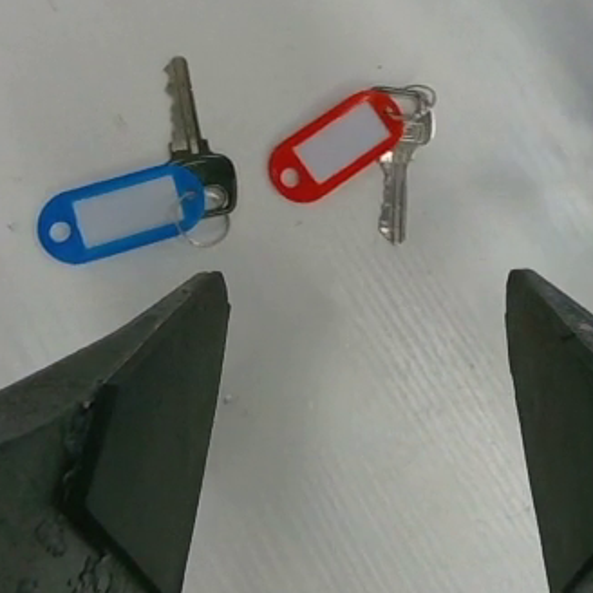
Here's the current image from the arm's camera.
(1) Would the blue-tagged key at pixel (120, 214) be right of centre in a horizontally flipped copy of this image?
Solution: yes
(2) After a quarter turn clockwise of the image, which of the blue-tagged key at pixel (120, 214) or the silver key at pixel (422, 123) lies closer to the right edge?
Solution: the silver key
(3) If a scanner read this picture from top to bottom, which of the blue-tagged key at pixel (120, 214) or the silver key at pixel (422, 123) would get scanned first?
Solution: the silver key
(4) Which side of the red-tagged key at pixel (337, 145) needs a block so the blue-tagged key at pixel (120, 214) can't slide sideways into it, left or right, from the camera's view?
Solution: left
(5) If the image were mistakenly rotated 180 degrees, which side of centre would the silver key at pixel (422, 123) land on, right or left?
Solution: left
